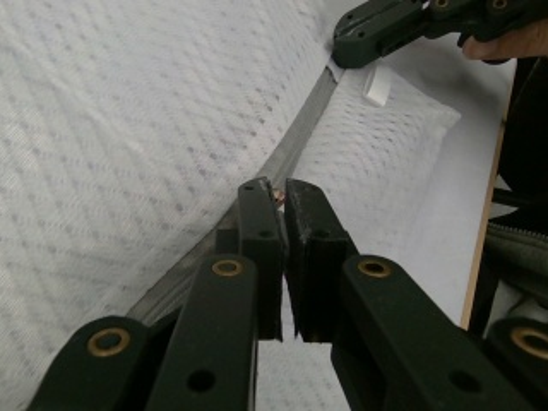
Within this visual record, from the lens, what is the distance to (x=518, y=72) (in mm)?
339

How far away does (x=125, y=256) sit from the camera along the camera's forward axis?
0.364ft

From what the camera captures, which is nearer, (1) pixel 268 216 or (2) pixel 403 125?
(1) pixel 268 216

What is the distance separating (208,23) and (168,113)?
50 millimetres

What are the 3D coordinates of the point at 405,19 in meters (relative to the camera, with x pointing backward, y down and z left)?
(-0.176, -0.086, -0.060)

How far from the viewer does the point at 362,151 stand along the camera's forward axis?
17.6cm

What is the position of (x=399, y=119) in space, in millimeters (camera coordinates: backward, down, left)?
(-199, -45, -65)

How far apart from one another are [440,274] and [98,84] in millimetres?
181

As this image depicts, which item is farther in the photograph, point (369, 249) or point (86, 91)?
point (369, 249)

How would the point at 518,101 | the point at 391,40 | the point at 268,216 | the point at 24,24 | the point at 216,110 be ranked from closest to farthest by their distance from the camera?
the point at 268,216 → the point at 24,24 → the point at 216,110 → the point at 391,40 → the point at 518,101

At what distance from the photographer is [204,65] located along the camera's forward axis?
14.7 centimetres

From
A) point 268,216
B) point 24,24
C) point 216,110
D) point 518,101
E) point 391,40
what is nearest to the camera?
point 268,216

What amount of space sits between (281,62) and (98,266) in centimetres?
12.1

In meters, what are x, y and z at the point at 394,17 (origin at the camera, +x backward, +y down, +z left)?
(-0.176, -0.087, -0.055)

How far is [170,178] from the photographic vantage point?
0.124m

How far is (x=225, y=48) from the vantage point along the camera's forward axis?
15.5cm

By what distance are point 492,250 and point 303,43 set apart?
0.281 metres

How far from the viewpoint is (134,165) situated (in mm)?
118

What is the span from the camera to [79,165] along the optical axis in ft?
0.357

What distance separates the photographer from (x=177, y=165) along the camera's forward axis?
127 mm

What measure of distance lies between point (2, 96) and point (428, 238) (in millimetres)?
195

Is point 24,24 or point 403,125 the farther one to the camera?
point 403,125
